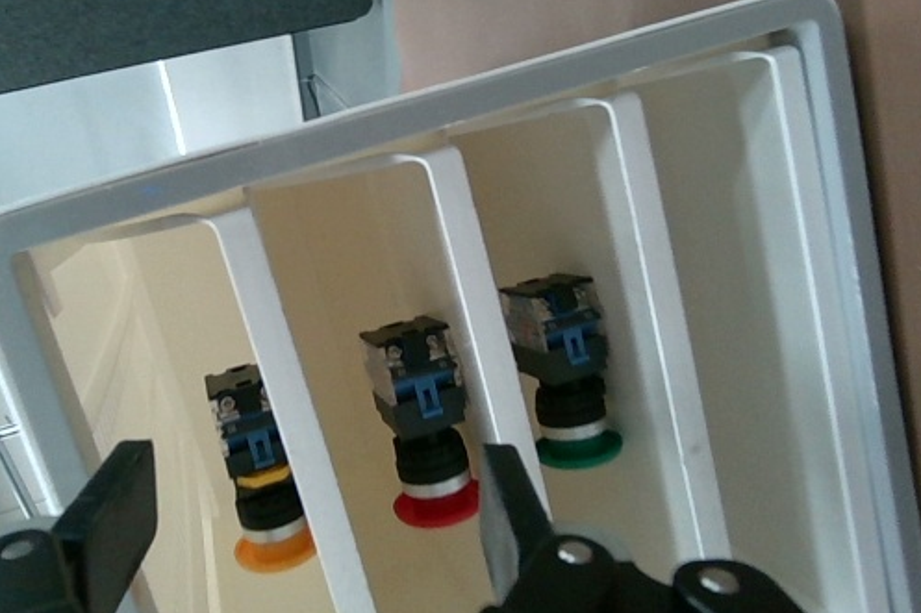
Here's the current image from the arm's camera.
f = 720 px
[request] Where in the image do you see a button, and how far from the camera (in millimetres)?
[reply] (258, 486), 278 millimeters
